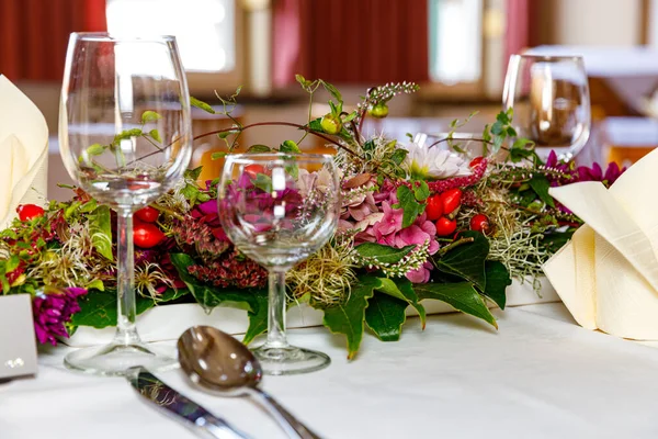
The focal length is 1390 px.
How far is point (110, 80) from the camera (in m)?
0.811
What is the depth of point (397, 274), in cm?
93.5
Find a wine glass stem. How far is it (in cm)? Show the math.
Location: (125, 280)
Endpoints: (124, 210), (126, 344)
Apparent size = √((126 - 124)² + (344 - 210)²) = 134 px
Actual size ≈ 8.1 cm
Depth = focal length × actual size / apparent size = 1390 × 8.1 / 134 = 84.0 cm
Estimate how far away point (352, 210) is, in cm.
96.0
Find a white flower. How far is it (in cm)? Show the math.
Location: (433, 164)
Endpoints: (405, 158), (469, 169)
Apparent size = √((469 - 405)² + (169 - 158)²) = 65 px
Actual size ≈ 4.8 cm
Depth = focal length × actual size / apparent size = 1390 × 4.8 / 65 = 102.6 cm
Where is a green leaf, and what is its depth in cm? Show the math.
Location: (457, 299)
Endpoints: (416, 284), (495, 318)
Apparent size = √((495 - 416)² + (318 - 284)²) = 86 px
Actual size ≈ 5.7 cm
Depth = focal length × actual size / apparent size = 1390 × 5.7 / 86 = 92.1 cm
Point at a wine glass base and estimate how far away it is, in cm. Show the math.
Location: (121, 359)
Endpoints: (64, 361), (176, 357)
Apparent size = √((176 - 64)² + (361 - 357)²) = 112 px
Actual size ≈ 6.7 cm
Depth = focal length × actual size / apparent size = 1390 × 6.7 / 112 = 83.2 cm
